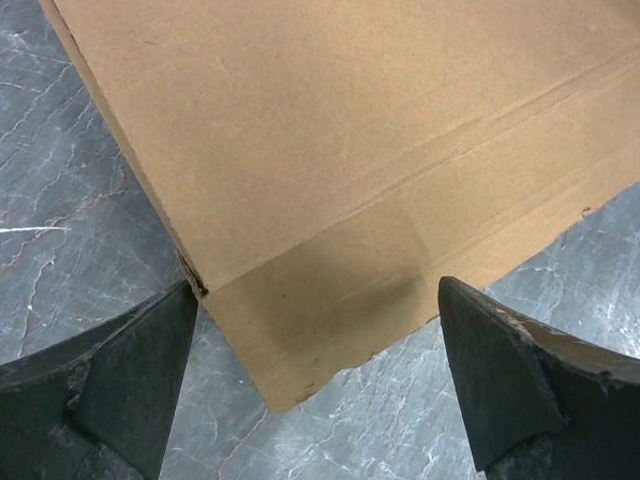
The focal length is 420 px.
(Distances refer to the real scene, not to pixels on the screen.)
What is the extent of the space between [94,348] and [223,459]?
0.144 metres

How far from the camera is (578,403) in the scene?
6.8 centimetres

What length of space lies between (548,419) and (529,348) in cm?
1.3

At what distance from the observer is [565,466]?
0.244 ft

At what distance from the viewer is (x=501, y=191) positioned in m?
0.152

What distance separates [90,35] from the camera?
0.430 feet

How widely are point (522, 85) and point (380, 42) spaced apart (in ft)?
0.177

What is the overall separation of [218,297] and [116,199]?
0.328 feet

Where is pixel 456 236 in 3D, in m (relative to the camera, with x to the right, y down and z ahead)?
(0.049, -0.001, 0.151)

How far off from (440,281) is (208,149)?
0.089m

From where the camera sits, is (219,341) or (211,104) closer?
(211,104)

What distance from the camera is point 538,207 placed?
0.163 metres

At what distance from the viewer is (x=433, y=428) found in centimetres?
22.6

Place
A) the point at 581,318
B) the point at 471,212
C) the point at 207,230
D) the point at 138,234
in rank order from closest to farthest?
1. the point at 207,230
2. the point at 471,212
3. the point at 138,234
4. the point at 581,318

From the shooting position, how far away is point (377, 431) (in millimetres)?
220

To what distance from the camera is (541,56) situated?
15.2 centimetres

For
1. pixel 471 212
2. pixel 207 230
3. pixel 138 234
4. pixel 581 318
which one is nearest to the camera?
pixel 207 230

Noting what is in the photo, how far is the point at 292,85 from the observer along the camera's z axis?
0.139 meters

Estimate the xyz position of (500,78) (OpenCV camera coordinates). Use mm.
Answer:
(65, -58, 149)

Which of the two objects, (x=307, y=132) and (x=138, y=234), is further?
(x=138, y=234)

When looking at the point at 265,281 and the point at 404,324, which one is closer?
the point at 265,281

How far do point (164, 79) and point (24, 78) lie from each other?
10.4cm

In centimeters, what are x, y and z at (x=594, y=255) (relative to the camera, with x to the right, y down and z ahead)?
(16.4, 0.9, 24.9)
